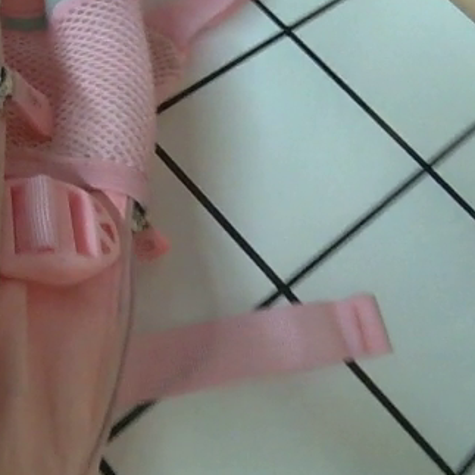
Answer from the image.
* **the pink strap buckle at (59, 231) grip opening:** 4 cm
